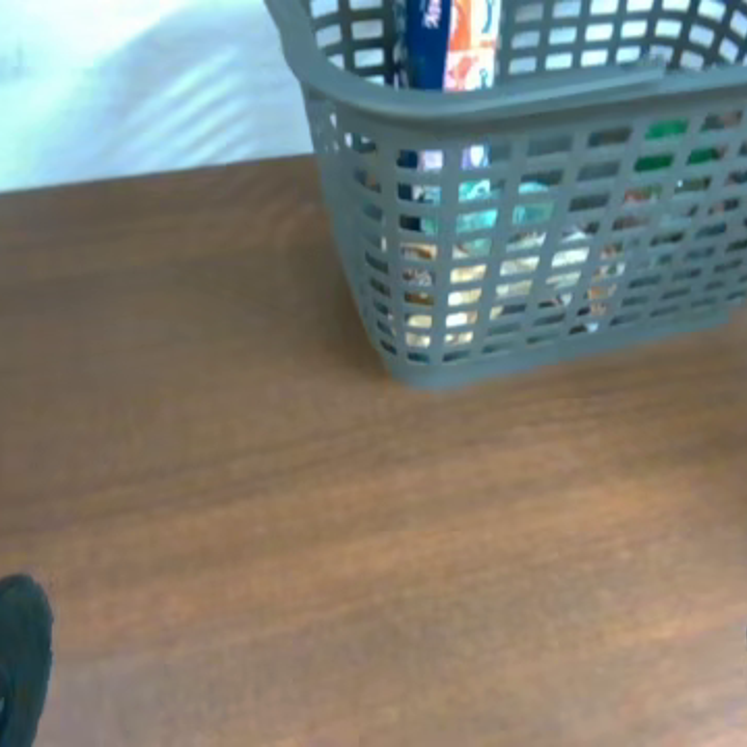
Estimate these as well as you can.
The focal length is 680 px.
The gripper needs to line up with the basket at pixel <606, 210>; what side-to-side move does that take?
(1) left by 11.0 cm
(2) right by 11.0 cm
2
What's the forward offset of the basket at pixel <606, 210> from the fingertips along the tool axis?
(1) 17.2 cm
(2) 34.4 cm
2
